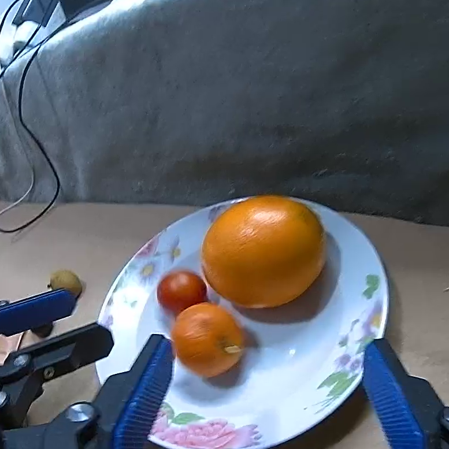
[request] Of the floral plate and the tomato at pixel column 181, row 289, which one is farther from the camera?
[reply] It's the tomato.
